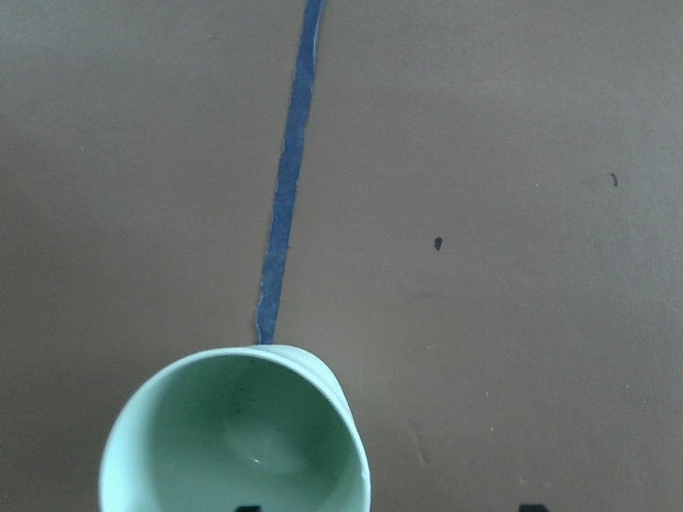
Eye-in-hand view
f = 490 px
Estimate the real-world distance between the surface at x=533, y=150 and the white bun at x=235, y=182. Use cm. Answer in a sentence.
I can't spot any white bun.
